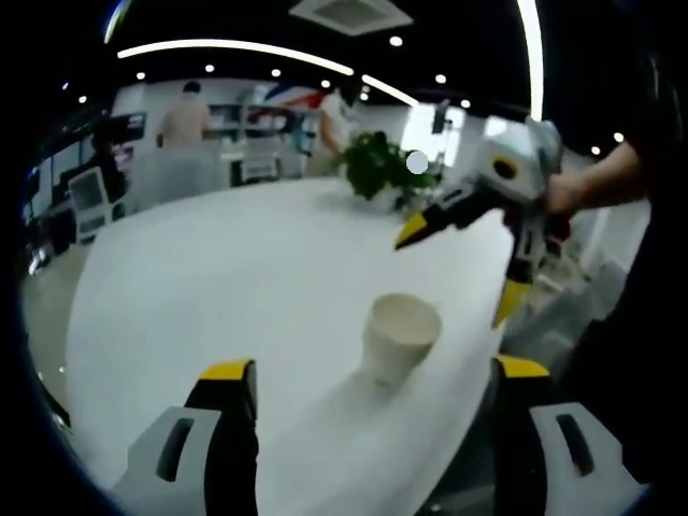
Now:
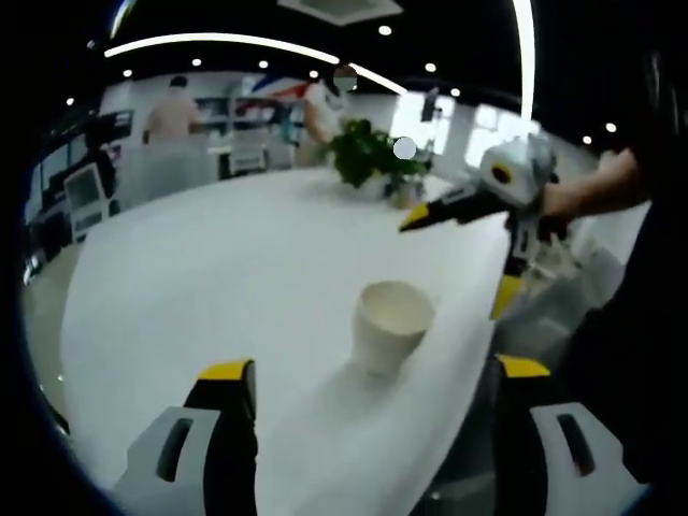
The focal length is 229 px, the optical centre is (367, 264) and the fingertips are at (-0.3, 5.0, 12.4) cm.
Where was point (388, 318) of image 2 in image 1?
[398, 330]
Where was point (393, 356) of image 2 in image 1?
[401, 366]
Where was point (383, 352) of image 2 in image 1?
[391, 362]
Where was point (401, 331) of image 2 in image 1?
[410, 342]
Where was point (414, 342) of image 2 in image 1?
[422, 353]
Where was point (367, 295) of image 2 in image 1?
[378, 307]
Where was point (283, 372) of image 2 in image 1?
[290, 378]
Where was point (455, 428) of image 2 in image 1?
[458, 438]
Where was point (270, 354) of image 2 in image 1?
[277, 360]
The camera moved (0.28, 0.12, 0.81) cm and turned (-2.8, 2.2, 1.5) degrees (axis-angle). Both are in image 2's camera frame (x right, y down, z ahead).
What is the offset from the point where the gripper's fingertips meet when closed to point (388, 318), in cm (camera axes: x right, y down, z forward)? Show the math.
Match in image 1: (398, 330)
Lens distortion: small
Corrected for the turn = (398, 330) rotated by (2.8, -2.2, -1.5) degrees = (390, 317)
Shift in x = 390 - 388 = 2 px, too small to triangulate
Depth ~ 20.7 cm
Right of the camera ~ 2.0 cm
Down from the camera ~ 5.0 cm
Offset = (right, down, depth) - fingertips = (2.0, 5.0, 20.7) - (-0.3, 5.0, 12.4) = (2.3, 0.0, 8.3) cm
Between the fingers? no
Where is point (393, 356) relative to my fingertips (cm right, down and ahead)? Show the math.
Match in image 1: (401, 366)
Lens distortion: small
Corrected for the turn = (401, 366) rotated by (2.8, -2.2, -1.5) degrees = (394, 352)
Shift in y = 352 - 356 = -4 px, too small to triangulate
Depth ~ 19.8 cm
Right of the camera ~ 2.5 cm
Down from the camera ~ 8.5 cm
Offset = (right, down, depth) - fingertips = (2.5, 8.5, 19.8) - (-0.3, 5.0, 12.4) = (2.8, 3.5, 7.4) cm
Between the fingers? no
